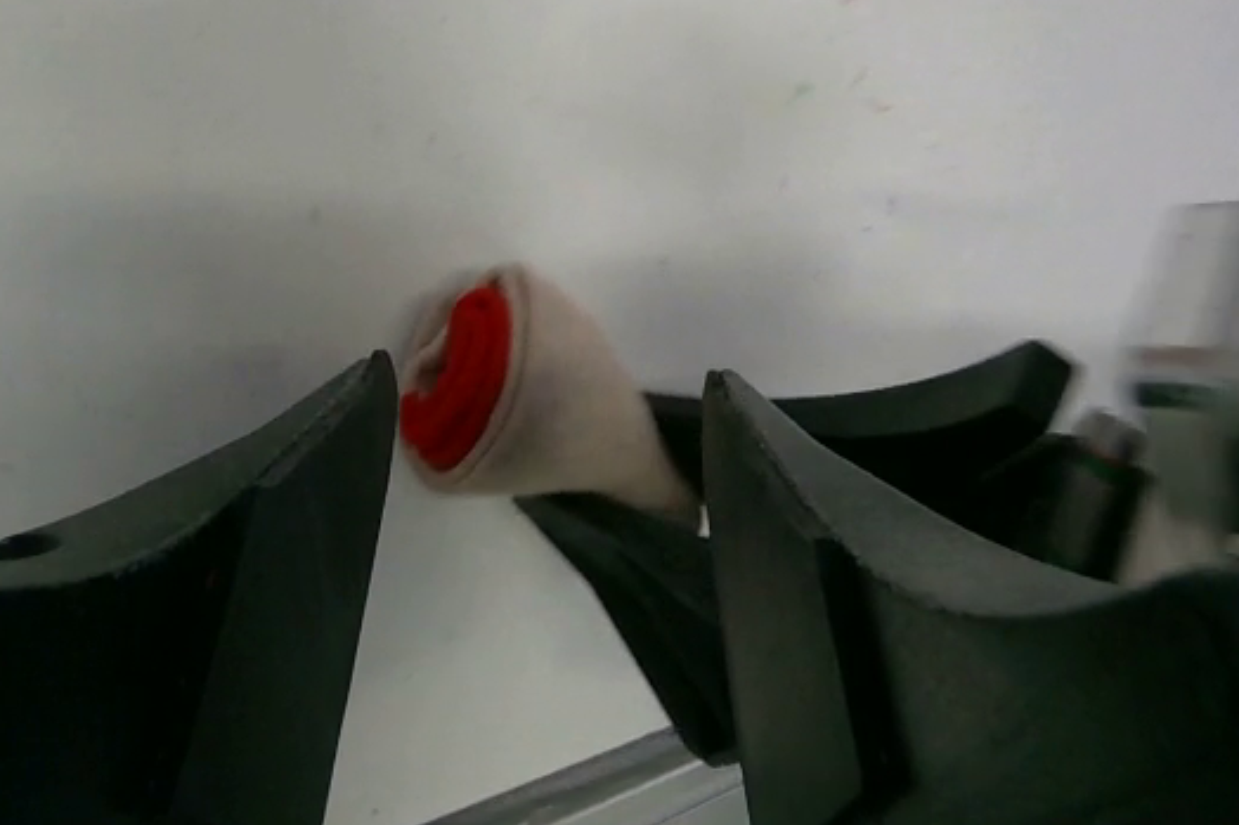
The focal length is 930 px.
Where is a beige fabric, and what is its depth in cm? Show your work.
Position in the image: (571, 424)
Endpoints: (543, 492), (568, 298)
Apparent size = √((568 − 543)² + (492 − 298)²) = 196 px
True size ≈ 4.4 cm
Depth = focal length × true size ÷ apparent size = 930 × 4.4 ÷ 196 = 20.9 cm
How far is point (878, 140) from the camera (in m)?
0.336
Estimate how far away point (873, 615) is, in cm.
6.3
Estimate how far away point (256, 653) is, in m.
0.088
